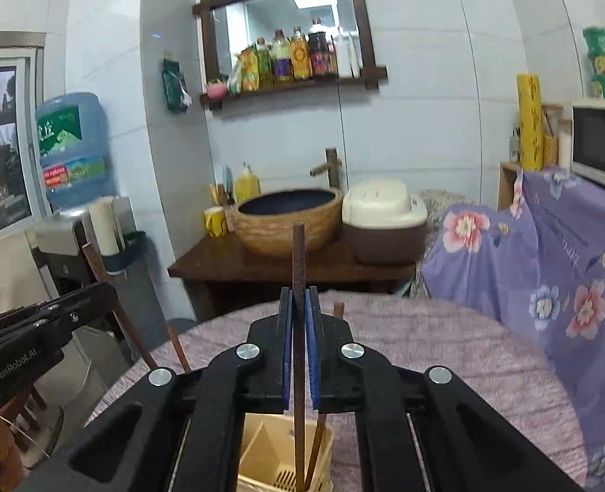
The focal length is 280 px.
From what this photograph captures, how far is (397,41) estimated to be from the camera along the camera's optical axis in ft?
2.800

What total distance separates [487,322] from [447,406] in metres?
0.519

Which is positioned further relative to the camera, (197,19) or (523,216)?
(197,19)

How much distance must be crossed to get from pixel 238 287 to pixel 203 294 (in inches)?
9.30

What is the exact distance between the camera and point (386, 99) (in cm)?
96.8

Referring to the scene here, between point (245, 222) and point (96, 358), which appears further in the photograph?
point (96, 358)

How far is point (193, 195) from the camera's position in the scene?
3.495 feet

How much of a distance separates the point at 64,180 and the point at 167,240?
17.05 inches

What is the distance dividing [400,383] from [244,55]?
1.178 m

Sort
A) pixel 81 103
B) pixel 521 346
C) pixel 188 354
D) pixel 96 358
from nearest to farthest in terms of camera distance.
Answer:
pixel 521 346 < pixel 188 354 < pixel 81 103 < pixel 96 358

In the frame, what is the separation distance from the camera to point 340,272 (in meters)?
0.765

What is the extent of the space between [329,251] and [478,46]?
3.444 feet

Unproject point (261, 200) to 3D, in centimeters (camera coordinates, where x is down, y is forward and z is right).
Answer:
(-17.2, 106.3, -15.5)

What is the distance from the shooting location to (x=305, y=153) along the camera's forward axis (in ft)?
3.664

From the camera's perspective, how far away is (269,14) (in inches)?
35.04

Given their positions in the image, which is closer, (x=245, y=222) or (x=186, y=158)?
(x=245, y=222)

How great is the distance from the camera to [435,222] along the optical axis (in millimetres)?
794

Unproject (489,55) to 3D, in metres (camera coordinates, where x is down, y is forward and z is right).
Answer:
(-0.768, 0.781, 0.792)

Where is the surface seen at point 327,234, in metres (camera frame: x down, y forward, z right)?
(-0.034, 0.865, 0.075)

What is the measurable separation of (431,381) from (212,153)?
1.284 metres

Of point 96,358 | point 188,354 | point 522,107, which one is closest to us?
point 188,354

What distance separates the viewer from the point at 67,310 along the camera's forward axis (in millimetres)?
103

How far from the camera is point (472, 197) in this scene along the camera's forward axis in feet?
3.459
